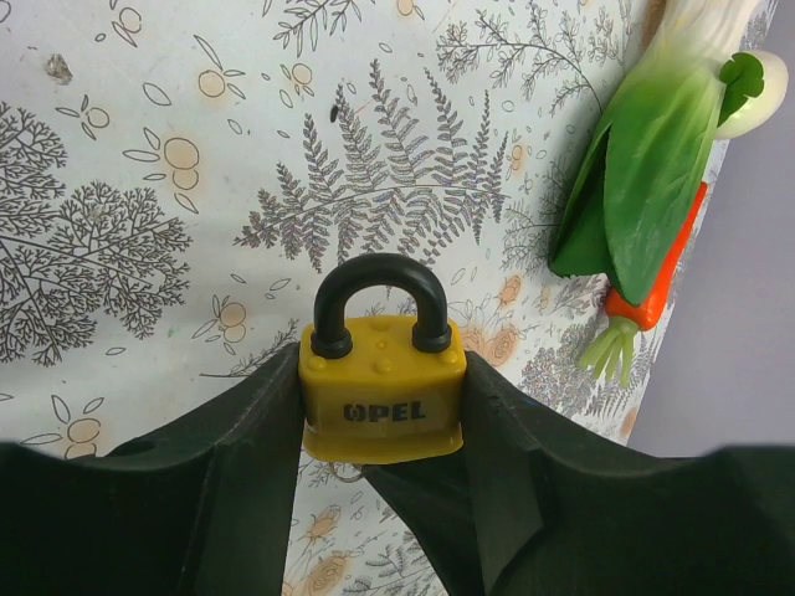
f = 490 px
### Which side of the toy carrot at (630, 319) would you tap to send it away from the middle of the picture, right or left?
left

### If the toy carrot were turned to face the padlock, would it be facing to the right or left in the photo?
left

